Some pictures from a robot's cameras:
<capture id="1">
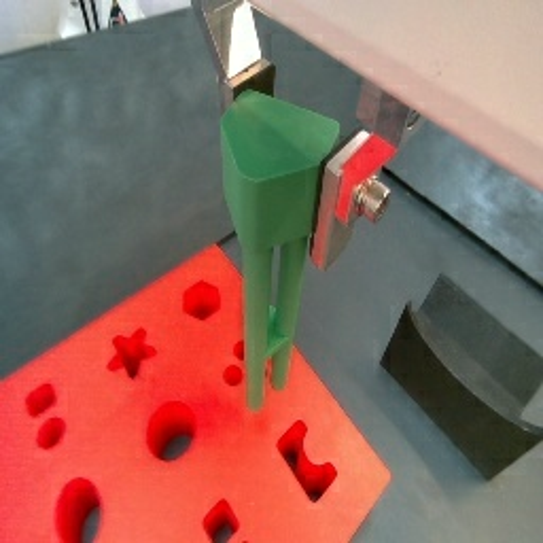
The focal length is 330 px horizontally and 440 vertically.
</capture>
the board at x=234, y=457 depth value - 24.3 cm
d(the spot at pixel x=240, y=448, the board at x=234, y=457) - 0.7 cm
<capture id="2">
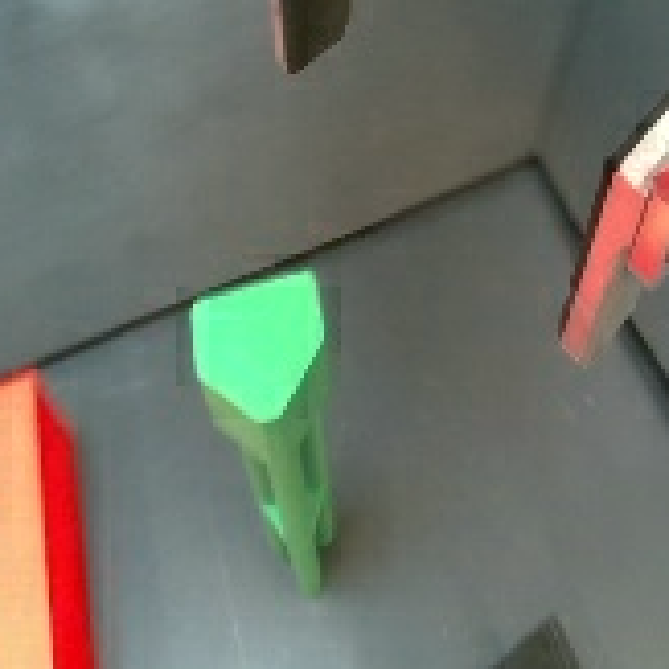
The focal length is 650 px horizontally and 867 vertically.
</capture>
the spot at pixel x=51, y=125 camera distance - 35.3 cm
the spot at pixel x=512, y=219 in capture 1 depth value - 43.2 cm
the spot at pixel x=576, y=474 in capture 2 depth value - 33.4 cm
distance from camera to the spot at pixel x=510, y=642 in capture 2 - 30.3 cm
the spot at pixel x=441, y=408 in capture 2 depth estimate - 35.5 cm
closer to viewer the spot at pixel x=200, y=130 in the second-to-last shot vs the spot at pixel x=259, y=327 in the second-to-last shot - the spot at pixel x=259, y=327 in the second-to-last shot
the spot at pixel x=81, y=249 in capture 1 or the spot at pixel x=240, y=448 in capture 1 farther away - the spot at pixel x=81, y=249 in capture 1
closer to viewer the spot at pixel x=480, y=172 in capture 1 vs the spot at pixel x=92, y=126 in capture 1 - the spot at pixel x=92, y=126 in capture 1
